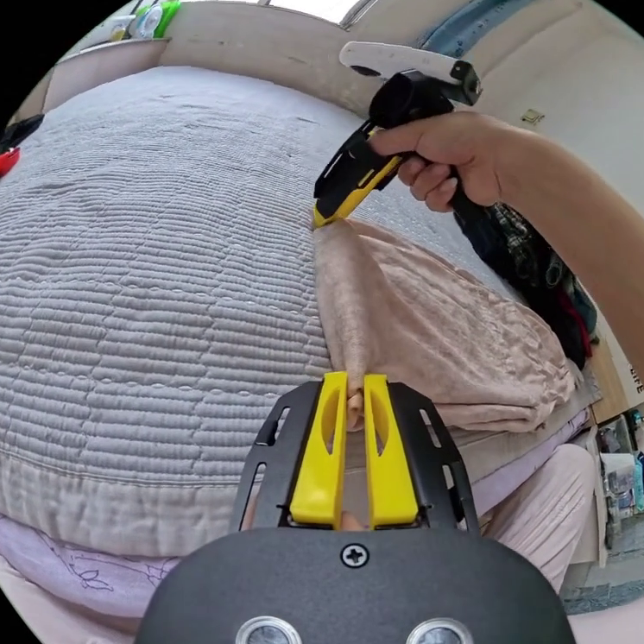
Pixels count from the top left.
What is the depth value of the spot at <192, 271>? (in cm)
Depth: 22.1 cm.
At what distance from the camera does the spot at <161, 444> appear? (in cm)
I'd estimate 13.8 cm.
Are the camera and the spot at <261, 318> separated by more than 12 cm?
Yes.
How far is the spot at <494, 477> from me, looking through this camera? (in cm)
Looks like 25.5 cm.
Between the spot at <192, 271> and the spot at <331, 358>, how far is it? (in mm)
160 mm or so.
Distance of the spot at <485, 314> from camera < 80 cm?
Yes.
